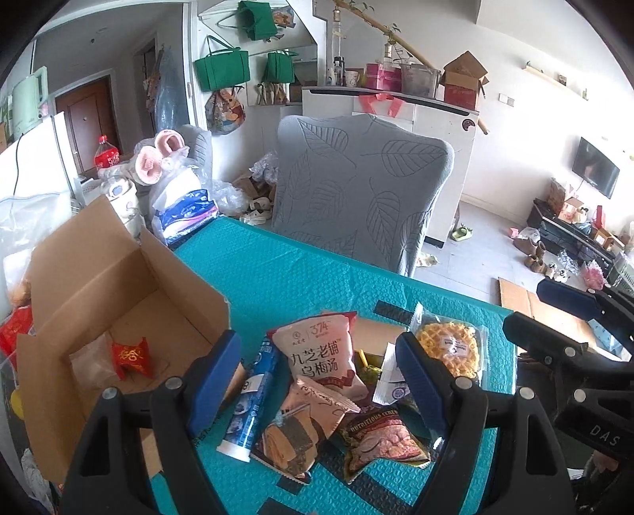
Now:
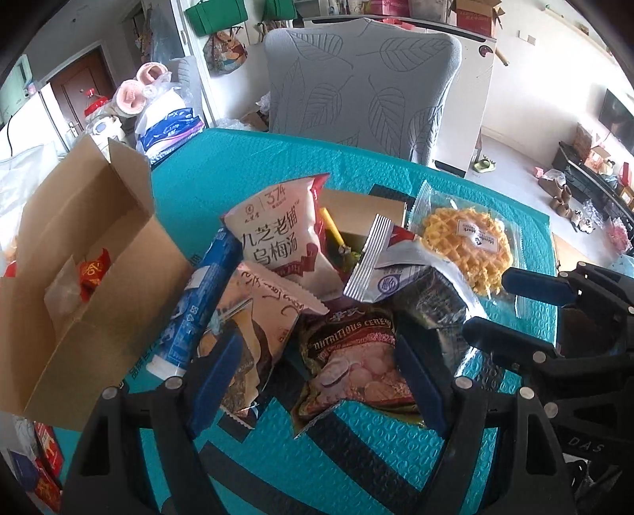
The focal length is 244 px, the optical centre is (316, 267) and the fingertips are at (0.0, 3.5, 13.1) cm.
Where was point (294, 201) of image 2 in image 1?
[336, 338]
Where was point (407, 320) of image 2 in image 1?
[407, 409]
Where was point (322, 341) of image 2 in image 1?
[356, 426]
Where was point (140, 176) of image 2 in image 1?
[218, 309]
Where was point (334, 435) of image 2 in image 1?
[361, 483]
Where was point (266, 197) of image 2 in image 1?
[310, 328]
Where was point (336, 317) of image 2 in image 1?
[363, 411]
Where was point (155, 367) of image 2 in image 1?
[227, 449]
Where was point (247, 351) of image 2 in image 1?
[306, 437]
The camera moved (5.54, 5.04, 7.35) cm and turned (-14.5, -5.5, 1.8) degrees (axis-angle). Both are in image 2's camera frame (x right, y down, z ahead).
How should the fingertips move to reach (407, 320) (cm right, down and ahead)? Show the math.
Match in image 1: (407, 409)
Lens distortion: too large to triangulate
Estimated depth ≈ 13.4 cm
Right of the camera ≈ 5.4 cm
Down from the camera ≈ 3.1 cm
Offset = (right, down, depth) - fingertips = (5.4, 3.1, 13.4) - (0.0, 3.5, 13.1) = (5.4, -0.4, 0.3) cm
Between the fingers? no
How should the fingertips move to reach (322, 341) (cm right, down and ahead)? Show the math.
Match in image 1: (356, 426)
Lens distortion: too large to triangulate
Estimated depth ≈ 13.0 cm
Right of the camera ≈ 0.4 cm
Down from the camera ≈ 4.1 cm
Offset = (right, down, depth) - fingertips = (0.4, 4.1, 13.0) - (0.0, 3.5, 13.1) = (0.4, 0.6, -0.1) cm
Between the fingers? yes
